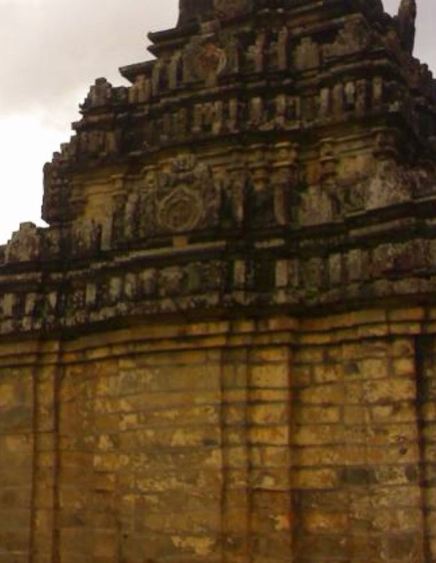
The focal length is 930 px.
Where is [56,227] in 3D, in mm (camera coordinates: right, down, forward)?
(-2115, -702, 12315)

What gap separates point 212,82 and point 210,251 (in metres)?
2.98

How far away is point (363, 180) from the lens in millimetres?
10455

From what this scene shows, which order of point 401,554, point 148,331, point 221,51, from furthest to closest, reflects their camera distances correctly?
point 221,51 → point 148,331 → point 401,554

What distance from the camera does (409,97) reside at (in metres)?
11.8

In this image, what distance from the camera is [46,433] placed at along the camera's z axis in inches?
434

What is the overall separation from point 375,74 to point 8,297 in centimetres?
526

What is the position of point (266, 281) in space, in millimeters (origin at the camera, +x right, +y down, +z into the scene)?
(519, 4, 9966)

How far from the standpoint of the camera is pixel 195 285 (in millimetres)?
10137

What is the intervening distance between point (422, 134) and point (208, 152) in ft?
9.56

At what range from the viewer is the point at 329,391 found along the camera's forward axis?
9.57m

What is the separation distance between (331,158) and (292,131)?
0.60m

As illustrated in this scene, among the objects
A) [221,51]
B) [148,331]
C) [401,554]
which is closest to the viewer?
[401,554]

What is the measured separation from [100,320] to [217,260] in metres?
1.55

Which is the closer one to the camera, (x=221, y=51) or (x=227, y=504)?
(x=227, y=504)

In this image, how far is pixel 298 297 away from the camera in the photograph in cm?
969

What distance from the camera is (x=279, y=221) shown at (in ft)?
33.4

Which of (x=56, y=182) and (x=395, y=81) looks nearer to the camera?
(x=395, y=81)

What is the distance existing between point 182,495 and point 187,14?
7.24 meters

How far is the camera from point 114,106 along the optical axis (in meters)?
12.9

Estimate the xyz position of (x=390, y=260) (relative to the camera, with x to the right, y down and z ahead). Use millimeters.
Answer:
(1739, -208, 9345)

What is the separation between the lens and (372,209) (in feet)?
31.7

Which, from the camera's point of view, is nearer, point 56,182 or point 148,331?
point 148,331
